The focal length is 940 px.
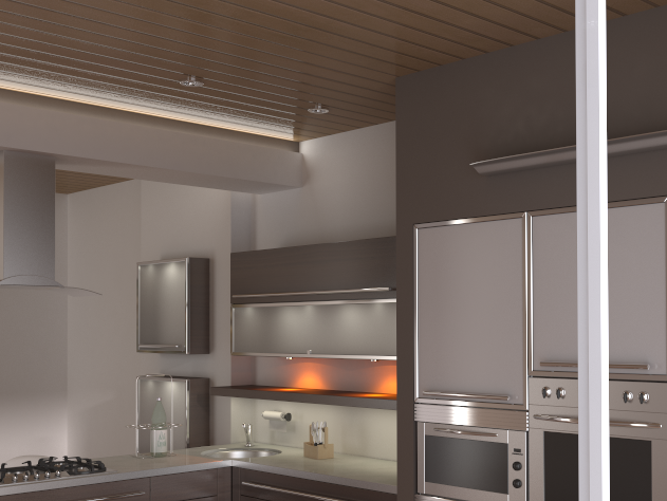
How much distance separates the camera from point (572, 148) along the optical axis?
331 centimetres

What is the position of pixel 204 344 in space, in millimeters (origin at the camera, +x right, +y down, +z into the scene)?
(-802, 585, 5874)

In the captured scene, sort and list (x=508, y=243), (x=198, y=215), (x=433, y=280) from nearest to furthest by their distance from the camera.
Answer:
(x=508, y=243) < (x=433, y=280) < (x=198, y=215)

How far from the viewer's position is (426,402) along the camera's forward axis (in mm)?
3913

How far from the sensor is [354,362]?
16.8 ft

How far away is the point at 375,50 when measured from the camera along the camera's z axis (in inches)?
148

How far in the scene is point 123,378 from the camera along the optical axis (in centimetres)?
697

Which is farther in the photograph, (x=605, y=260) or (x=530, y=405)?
(x=530, y=405)

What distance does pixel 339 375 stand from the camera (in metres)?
5.21

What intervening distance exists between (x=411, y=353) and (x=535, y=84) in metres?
1.23

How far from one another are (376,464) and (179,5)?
2.52 meters

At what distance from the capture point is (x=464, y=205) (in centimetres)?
382

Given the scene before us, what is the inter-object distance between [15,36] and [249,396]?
244cm

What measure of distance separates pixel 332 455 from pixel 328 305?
32.4 inches

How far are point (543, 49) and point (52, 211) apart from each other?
7.99 feet

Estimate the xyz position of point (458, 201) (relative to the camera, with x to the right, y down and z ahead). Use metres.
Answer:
(0.51, -0.20, 3.85)

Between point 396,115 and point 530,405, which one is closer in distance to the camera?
point 530,405

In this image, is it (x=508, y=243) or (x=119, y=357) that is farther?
(x=119, y=357)

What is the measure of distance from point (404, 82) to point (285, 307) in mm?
1539

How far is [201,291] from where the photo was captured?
589 centimetres

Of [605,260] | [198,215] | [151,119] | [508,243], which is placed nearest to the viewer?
[605,260]

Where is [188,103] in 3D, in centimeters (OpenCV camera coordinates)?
(-70, -71, 466)

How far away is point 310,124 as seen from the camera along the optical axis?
5099mm
